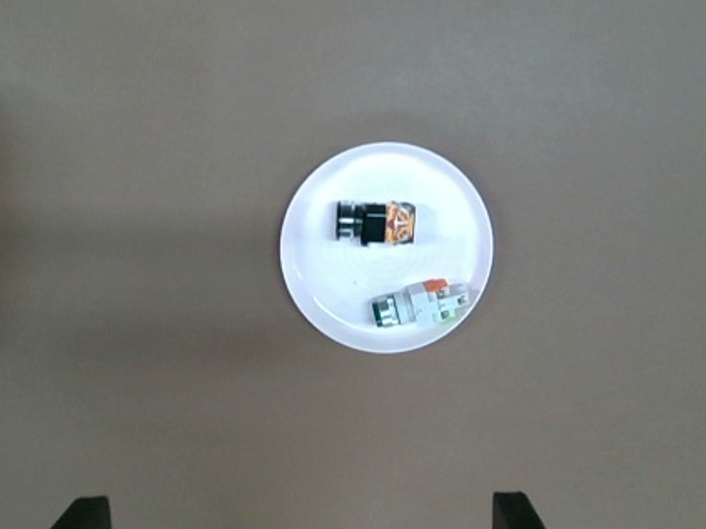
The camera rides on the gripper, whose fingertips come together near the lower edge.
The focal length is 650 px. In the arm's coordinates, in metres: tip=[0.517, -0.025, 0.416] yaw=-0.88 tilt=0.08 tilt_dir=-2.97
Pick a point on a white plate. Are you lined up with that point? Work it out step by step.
White plate: at (334, 277)
Going straight down, the gripper lands at: (345, 253)
Offset right in the picture ≈ -0.010 m
Offset up in the picture ≈ -0.022 m
Picture right, in the arm's axes = (cos(yaw), sin(yaw)) = (cos(-0.88), sin(-0.88)) = (0.637, -0.771)
Picture up, in the arm's axes = (-sin(yaw), cos(yaw)) = (0.771, 0.637)
Move = offset right × picture right + offset up × picture up = -0.010 × (0.637, -0.771) + (-0.022) × (0.771, 0.637) = (-0.023, -0.006) m
Goal = tip + move = (0.517, -0.025) + (-0.023, -0.006) = (0.494, -0.031) m
Length of the move = √((-0.023)² + (-0.006)²) = 0.024 m
Lined up (within 0.02 m)? 0.024 ≥ 0.02, so no
